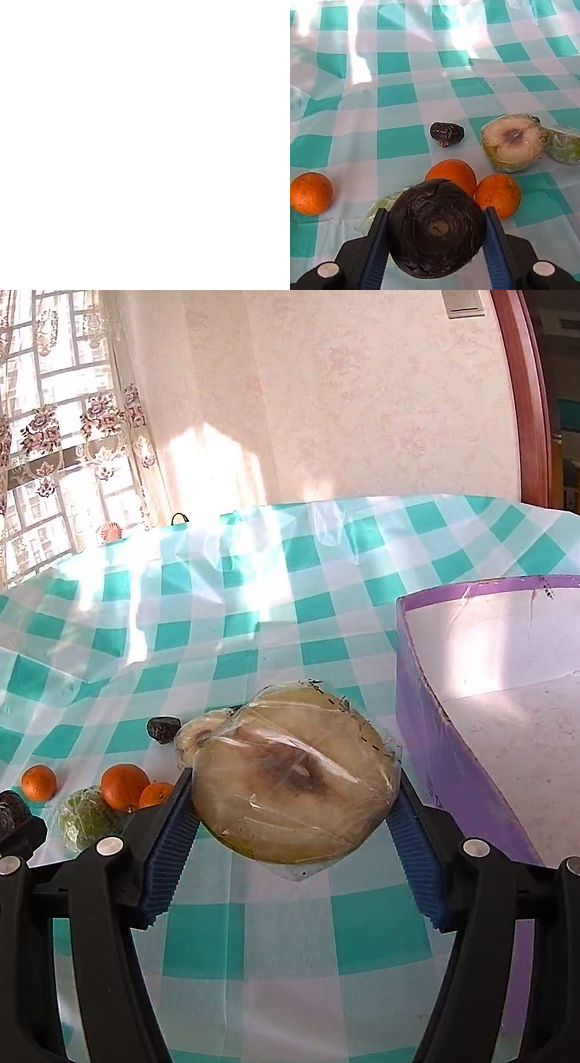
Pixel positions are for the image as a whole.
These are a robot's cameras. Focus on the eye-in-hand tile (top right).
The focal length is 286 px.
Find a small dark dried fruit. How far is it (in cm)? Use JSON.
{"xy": [447, 134], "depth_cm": 29.4}
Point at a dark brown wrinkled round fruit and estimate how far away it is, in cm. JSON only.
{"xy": [436, 235], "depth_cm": 10.7}
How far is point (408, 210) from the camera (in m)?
0.111
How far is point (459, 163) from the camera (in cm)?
22.8
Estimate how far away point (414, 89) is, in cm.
42.6
